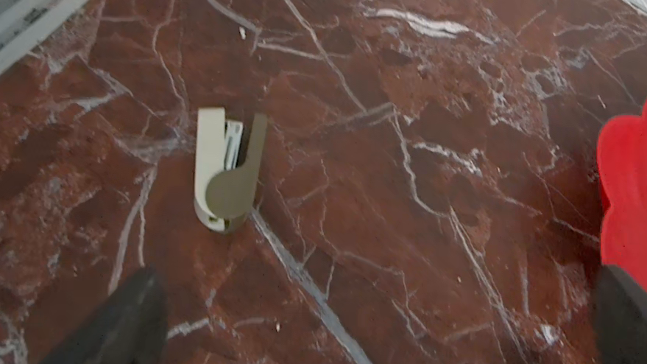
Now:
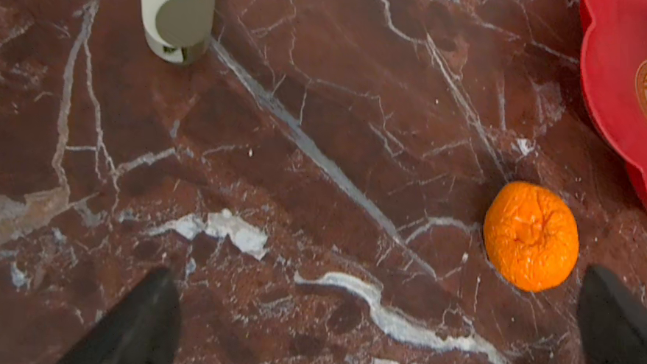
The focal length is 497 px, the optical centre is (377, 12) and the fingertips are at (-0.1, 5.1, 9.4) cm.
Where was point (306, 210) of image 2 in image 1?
out of view
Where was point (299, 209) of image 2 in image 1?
out of view
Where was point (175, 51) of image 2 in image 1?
[218, 221]
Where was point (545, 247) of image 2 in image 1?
out of view
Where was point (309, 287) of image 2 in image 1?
out of view
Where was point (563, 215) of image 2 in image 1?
out of view
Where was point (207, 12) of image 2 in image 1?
[251, 186]
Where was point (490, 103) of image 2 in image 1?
[513, 284]
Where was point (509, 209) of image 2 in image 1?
out of view
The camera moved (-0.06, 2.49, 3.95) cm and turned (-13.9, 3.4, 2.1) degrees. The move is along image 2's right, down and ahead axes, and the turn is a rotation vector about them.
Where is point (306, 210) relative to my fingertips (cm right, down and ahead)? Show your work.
Match in image 1: out of view, so can't triangulate
Depth by eye ≈ 26.1 cm
Right of the camera ≈ -3.7 cm
Down from the camera ≈ 9.7 cm
From the fingertips = (right, down, depth) - fingertips = (-3.7, 9.7, 26.1) - (-0.1, 5.1, 9.4) = (-3.6, 4.6, 16.7) cm
Would closing now pinch that exact spot? no
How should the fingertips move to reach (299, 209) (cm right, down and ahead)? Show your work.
Match in image 1: out of view, so can't triangulate
Depth by eye ≈ 25.9 cm
Right of the camera ≈ -4.0 cm
Down from the camera ≈ 9.6 cm
From the fingertips = (right, down, depth) - fingertips = (-4.0, 9.6, 25.9) - (-0.1, 5.1, 9.4) = (-3.9, 4.5, 16.5) cm
Would closing now pinch that exact spot? no
